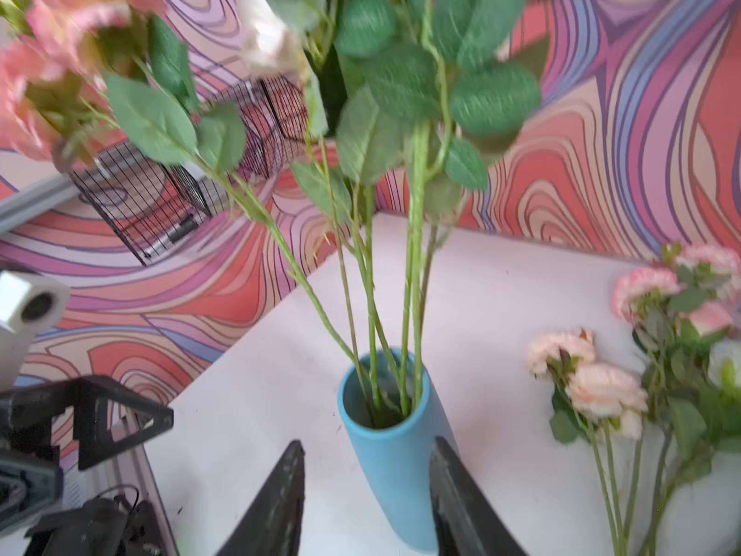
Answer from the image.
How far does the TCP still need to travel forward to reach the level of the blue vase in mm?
80 mm
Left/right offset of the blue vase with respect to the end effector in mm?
right 18 mm
